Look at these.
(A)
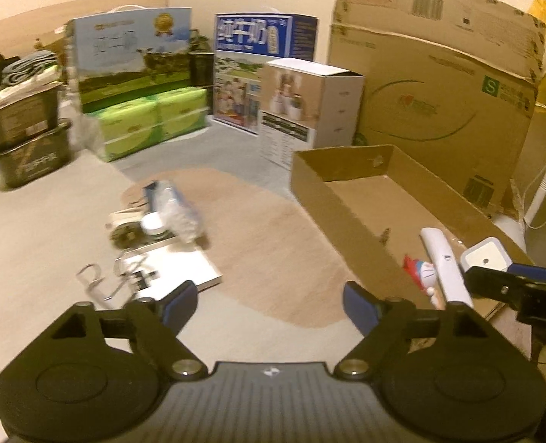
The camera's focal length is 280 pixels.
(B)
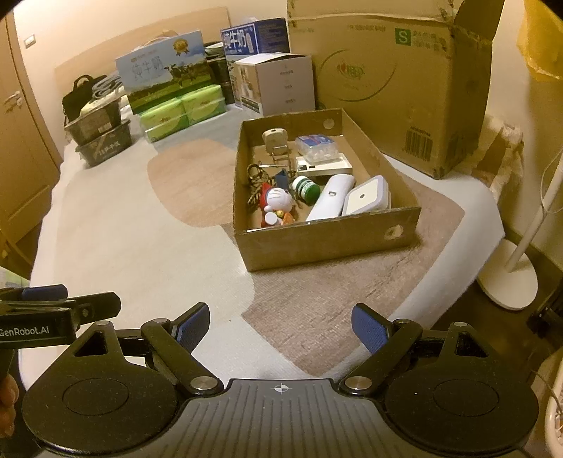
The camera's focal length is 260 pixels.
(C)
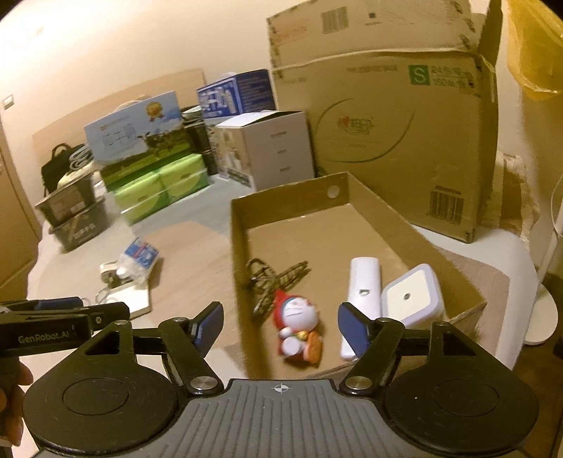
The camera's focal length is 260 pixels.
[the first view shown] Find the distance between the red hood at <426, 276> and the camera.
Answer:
Its depth is about 26 cm.
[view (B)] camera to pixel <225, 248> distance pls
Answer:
35 cm from the camera.
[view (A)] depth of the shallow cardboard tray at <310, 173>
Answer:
Looks like 37 cm.
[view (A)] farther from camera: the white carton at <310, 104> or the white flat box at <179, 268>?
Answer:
Probably the white carton.
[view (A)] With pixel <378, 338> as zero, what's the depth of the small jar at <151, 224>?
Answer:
24 cm.
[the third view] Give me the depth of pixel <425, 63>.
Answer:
About 24 cm.
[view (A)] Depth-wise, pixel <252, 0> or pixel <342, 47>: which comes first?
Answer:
Pixel <342, 47> is nearer the lens.
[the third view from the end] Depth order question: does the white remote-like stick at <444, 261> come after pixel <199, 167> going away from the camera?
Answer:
No.
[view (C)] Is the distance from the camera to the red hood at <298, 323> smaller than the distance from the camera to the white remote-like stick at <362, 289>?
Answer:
Yes.
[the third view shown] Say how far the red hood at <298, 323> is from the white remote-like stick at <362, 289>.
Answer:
It's about 9 cm.
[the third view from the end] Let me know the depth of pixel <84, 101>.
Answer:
Its depth is about 43 cm.
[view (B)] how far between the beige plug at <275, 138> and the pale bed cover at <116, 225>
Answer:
About 34 cm.
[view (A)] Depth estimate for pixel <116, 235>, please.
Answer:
About 31 cm from the camera.
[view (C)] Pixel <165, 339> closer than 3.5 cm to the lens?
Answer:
No.
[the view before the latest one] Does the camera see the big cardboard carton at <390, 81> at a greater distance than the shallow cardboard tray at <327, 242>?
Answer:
Yes.
